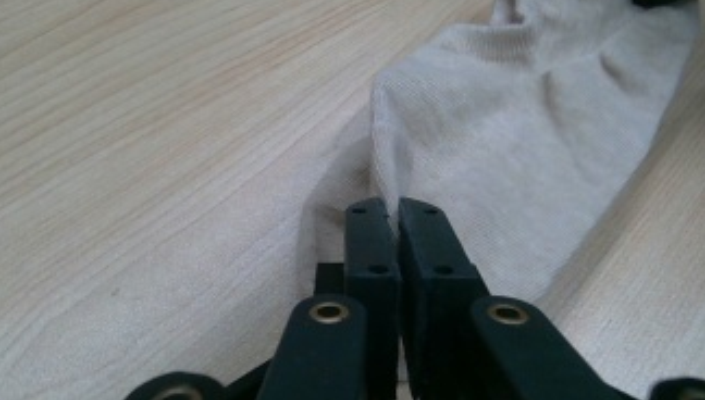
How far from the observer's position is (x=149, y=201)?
0.514 ft

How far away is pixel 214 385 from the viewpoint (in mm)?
60

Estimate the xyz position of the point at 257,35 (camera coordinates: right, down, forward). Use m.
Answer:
(-0.040, -0.070, 0.202)

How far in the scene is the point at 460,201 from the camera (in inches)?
5.82

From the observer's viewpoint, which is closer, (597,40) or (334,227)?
(334,227)

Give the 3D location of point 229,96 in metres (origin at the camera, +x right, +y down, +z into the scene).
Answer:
(-0.048, -0.040, 0.183)

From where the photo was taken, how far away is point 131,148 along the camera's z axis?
16.6cm

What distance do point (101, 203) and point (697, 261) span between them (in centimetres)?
20.4

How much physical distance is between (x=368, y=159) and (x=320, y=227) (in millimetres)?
33

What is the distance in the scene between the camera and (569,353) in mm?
61

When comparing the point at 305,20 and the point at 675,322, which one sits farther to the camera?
the point at 305,20

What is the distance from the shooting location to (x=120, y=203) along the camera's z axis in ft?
0.51

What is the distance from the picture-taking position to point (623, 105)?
17.8cm

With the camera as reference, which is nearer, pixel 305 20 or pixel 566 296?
pixel 566 296

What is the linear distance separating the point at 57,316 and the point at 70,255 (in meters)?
0.02

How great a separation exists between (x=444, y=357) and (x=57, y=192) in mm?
140

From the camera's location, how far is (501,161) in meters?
0.16
